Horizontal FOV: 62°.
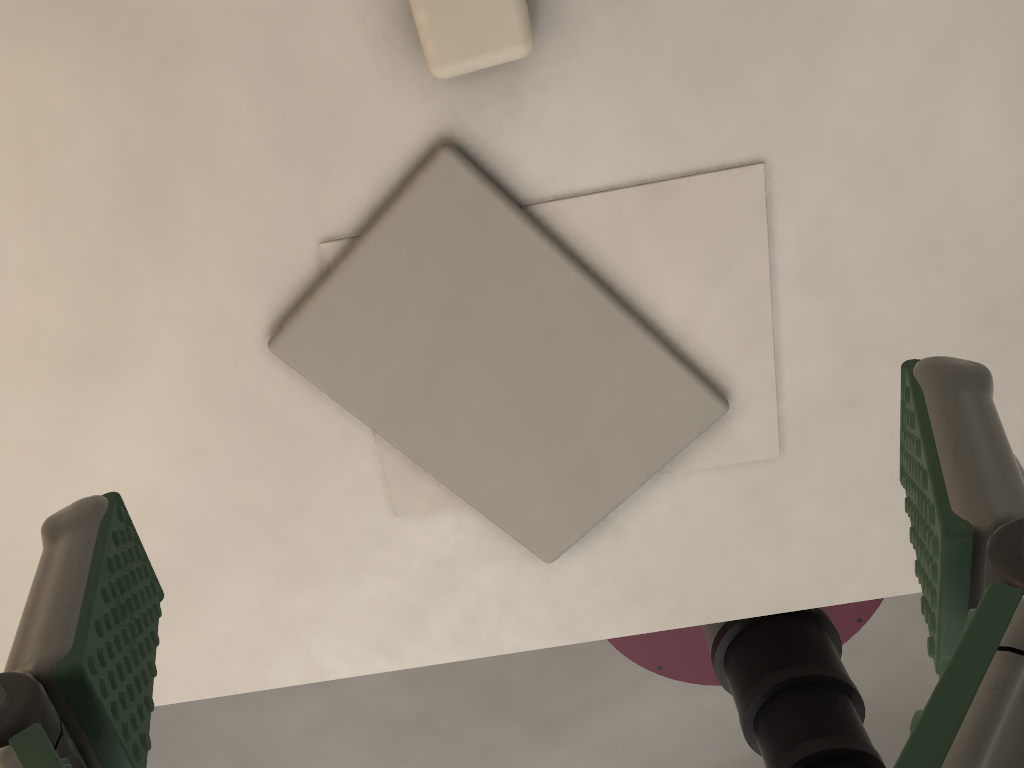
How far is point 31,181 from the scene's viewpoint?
0.524 metres

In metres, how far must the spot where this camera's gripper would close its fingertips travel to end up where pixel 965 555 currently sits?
0.076

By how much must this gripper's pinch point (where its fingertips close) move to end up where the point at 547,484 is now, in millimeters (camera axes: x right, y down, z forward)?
(25, 52, 446)

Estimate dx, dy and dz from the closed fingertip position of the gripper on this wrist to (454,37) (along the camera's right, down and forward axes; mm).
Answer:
(-29, -195, 282)

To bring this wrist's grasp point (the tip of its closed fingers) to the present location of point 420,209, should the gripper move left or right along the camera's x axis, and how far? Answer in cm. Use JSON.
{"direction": "left", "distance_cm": 5.5}

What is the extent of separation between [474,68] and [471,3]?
3.1cm

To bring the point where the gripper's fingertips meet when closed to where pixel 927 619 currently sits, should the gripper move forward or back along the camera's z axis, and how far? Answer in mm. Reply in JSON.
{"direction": "back", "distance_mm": 39}

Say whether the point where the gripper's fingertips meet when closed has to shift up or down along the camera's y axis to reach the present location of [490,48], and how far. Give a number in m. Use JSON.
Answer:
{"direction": "up", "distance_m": 0.190}

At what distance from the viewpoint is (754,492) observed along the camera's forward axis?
0.626 metres

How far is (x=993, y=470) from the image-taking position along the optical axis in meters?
0.115

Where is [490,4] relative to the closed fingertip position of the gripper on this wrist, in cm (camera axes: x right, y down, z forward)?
(-1.1, -20.9, 27.5)

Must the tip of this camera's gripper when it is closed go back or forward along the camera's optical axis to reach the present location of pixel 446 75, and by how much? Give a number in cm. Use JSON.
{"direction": "forward", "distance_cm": 29.2}

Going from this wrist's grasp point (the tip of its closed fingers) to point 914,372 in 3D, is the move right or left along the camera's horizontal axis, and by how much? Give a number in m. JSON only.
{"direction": "right", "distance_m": 0.067}

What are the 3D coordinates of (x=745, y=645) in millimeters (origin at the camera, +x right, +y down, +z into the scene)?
(286, 320, 1053)

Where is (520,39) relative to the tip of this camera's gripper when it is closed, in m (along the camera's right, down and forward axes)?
(0.005, -0.194, 0.283)

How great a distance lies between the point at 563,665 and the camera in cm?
168.6

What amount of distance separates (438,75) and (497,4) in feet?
0.152

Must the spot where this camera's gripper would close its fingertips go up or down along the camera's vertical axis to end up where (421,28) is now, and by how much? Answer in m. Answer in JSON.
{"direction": "up", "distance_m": 0.200}

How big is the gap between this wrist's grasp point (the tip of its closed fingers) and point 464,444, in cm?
43.3

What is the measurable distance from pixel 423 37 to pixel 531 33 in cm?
5.6
